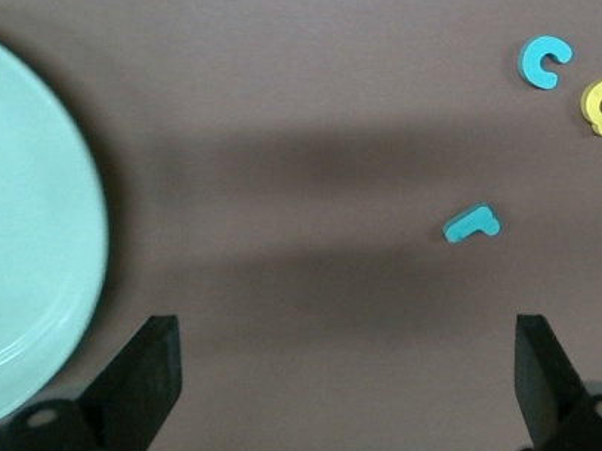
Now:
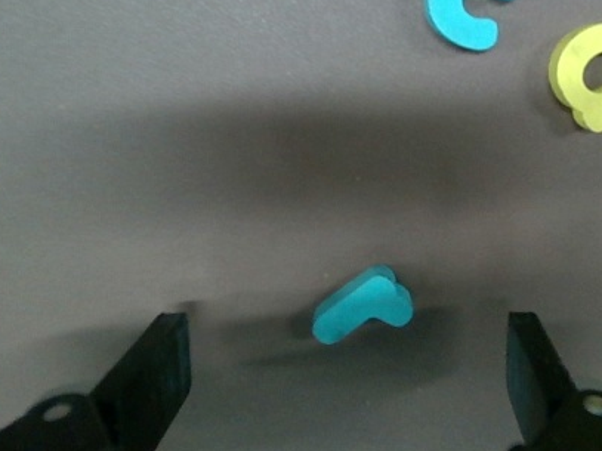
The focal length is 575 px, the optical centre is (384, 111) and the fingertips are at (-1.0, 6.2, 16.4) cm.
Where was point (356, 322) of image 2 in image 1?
[469, 231]
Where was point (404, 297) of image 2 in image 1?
[495, 220]
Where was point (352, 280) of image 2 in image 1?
[467, 209]
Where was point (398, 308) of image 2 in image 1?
[492, 225]
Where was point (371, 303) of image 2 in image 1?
[478, 222]
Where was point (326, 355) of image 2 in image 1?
[448, 250]
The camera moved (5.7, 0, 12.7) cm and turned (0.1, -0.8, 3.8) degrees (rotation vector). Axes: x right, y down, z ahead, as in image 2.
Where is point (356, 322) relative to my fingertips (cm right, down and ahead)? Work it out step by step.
In image 1: (469, 231)
Lens distortion: small
Corrected for the turn = (469, 231) rotated by (-0.1, 0.8, -3.8) degrees = (485, 226)
Parallax in x = 485 - 356 = 129 px
Pixels from centre = 485 - 384 = 101 px
Depth = (focal length × move right - pixels from centre × move ahead) / parallax = (575 × 5.7 - 101 × 12.7) / 129 = (3277.5 - 1282.7) / 129 = 1994.8 / 129 = 15.5 cm
Right of the camera = (x - centre x) × depth / focal length = (356 - 384) × 15.5 / 575 = -0.8 cm
Down from the camera = (y - centre y) × depth / focal length = (322 - 111) × 15.5 / 575 = 5.7 cm
Offset = (right, down, depth) - fingertips = (-0.8, 5.7, 15.5) - (-1.0, 6.2, 16.4) = (0.2, -0.5, -0.9) cm
Between the fingers? yes
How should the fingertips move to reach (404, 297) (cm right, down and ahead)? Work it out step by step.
In image 1: (495, 220)
Lens distortion: small
Corrected for the turn = (495, 220) rotated by (-0.1, 0.8, -3.8) degrees = (510, 213)
Parallax in x = 510 - 404 = 106 px
Pixels from centre = 510 - 384 = 126 px
Depth = (focal length × move right - pixels from centre × move ahead) / parallax = (575 × 5.7 - 126 × 12.7) / 106 = (3277.5 - 1600.2) / 106 = 1677.3 / 106 = 15.8 cm
Right of the camera = (x - centre x) × depth / focal length = (404 - 384) × 15.8 / 575 = 0.5 cm
Down from the camera = (y - centre y) × depth / focal length = (297 - 111) × 15.8 / 575 = 5.1 cm
Offset = (right, down, depth) - fingertips = (0.5, 5.1, 15.8) - (-1.0, 6.2, 16.4) = (1.5, -1.1, -0.6) cm
Between the fingers? maybe
